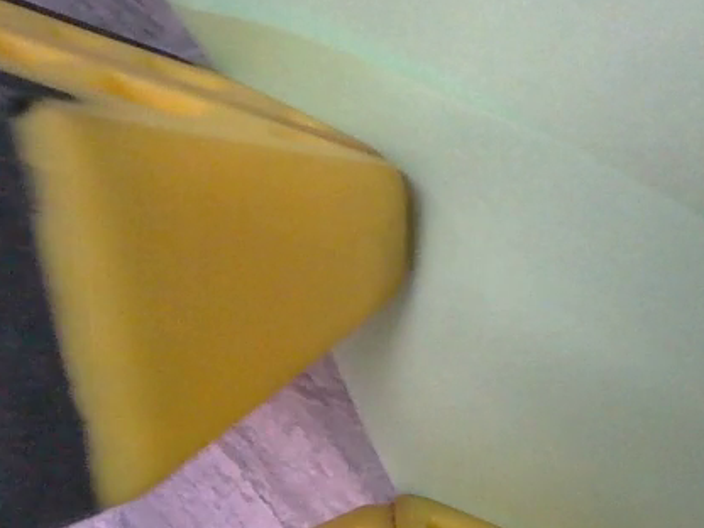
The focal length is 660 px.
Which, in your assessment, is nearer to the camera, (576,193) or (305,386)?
(576,193)

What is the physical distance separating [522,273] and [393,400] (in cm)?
2.8

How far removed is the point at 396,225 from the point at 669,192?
0.029 metres

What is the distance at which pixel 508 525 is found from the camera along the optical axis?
8.1 centimetres

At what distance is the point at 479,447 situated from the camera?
8.0 cm

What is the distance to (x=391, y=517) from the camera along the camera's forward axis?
0.275 ft

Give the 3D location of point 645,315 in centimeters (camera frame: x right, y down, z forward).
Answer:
(2.8, 0.5, 6.2)

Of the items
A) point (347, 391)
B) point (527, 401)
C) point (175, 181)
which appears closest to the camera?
point (175, 181)

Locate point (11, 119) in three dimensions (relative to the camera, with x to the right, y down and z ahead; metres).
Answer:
(-0.023, -0.010, 0.047)

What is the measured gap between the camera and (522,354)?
0.238 ft

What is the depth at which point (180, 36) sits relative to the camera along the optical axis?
97 millimetres

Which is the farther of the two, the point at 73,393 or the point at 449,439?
the point at 449,439

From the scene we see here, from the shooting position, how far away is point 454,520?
8.2 centimetres

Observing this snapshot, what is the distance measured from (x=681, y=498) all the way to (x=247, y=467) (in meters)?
0.075

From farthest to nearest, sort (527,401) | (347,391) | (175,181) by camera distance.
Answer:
(347,391) → (527,401) → (175,181)

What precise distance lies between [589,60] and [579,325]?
0.086ft

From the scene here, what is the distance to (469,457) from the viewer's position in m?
0.082

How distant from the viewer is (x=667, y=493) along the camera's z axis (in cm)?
6.5

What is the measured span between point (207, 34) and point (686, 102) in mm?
64

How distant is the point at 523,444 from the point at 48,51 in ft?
0.213

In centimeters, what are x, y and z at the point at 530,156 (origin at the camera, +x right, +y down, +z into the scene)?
(1.8, -1.1, 6.6)

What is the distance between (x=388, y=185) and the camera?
2.82 inches

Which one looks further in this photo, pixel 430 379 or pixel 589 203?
pixel 430 379
